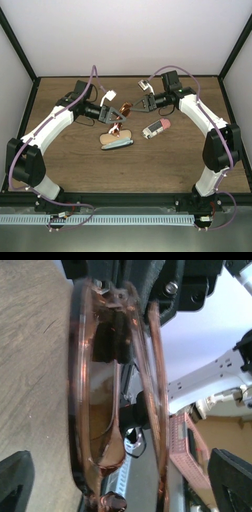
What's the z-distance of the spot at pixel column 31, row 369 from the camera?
About 15.2 inches.
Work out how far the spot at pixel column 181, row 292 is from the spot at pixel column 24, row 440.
About 12.5 inches, straight-line.
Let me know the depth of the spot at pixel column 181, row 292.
5.2 inches, roughly.
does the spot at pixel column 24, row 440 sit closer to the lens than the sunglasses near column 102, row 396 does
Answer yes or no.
No.
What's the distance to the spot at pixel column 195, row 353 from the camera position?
The depth is 29.4 inches.
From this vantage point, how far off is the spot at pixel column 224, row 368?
Roughly 15.6 inches from the viewpoint.
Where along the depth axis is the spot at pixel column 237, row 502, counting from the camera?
Roughly 3.1 inches.
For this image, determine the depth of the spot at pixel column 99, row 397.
The depth is 2.9 inches.
